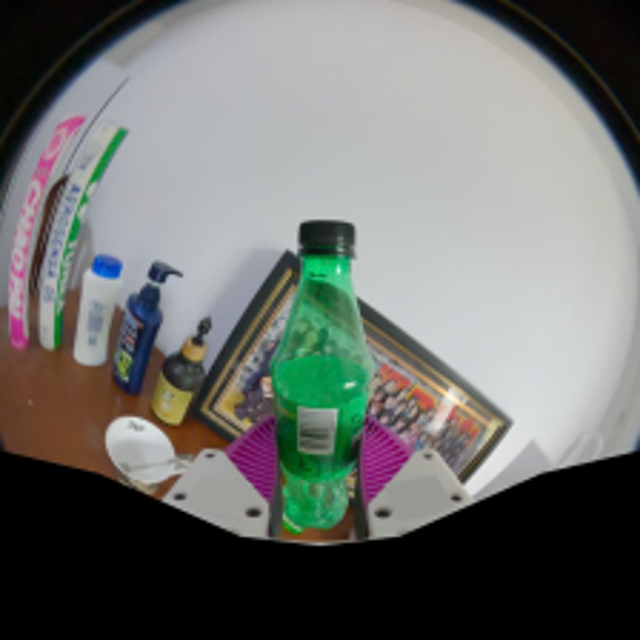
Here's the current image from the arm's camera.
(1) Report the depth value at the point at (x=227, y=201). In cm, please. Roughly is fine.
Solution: 43 cm.
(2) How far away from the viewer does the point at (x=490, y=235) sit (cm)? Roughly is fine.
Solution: 41 cm.
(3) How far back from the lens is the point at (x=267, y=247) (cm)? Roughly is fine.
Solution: 45 cm.
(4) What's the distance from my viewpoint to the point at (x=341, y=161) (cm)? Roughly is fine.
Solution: 41 cm.
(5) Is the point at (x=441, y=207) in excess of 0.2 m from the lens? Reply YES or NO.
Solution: YES.
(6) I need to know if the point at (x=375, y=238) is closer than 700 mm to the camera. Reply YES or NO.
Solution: YES.
